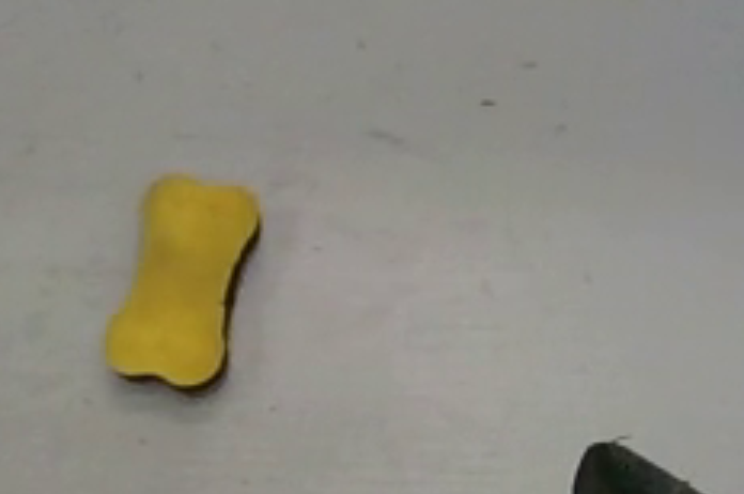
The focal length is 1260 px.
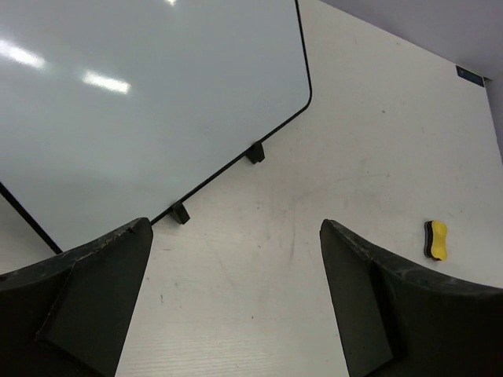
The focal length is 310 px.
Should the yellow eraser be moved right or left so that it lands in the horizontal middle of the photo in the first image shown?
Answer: Right.
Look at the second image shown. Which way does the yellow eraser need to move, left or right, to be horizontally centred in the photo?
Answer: Left.
